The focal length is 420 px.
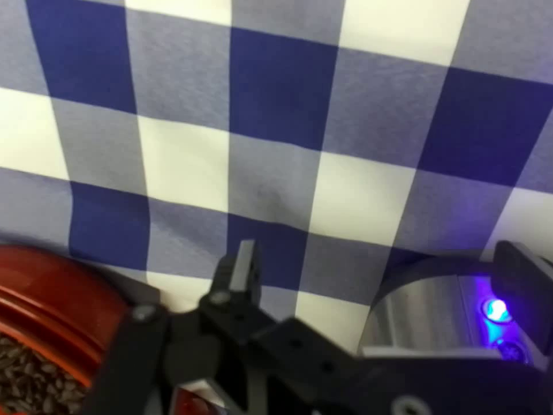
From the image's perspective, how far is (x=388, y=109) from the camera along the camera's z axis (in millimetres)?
164

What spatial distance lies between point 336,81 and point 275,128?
0.032m

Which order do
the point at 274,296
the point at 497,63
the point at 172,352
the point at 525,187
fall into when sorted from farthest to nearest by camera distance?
the point at 274,296, the point at 525,187, the point at 497,63, the point at 172,352

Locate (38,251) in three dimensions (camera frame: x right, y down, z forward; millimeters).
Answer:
(-126, 23, 230)

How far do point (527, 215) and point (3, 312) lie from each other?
221mm

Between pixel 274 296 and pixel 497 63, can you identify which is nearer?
pixel 497 63

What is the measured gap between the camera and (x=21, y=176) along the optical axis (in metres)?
0.221

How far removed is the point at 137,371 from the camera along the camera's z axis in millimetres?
90

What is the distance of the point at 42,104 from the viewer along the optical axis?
0.195 m

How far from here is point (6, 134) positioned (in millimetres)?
208

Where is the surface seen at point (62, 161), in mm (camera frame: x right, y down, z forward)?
(-104, -22, 211)

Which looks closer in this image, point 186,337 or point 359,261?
point 186,337

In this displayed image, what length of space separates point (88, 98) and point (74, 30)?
0.028 m

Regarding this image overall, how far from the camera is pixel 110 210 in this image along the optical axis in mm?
222

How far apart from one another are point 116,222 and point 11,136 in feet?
0.204

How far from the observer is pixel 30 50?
18.1 cm

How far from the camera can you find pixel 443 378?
88 mm

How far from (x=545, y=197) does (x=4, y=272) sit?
23.8cm

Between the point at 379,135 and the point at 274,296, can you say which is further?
the point at 274,296

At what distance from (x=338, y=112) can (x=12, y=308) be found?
157 millimetres

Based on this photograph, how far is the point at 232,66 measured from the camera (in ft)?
0.549

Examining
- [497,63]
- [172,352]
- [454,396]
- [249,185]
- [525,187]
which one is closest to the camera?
[454,396]

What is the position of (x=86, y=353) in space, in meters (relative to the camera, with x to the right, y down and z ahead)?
(-0.082, 0.064, 0.187)
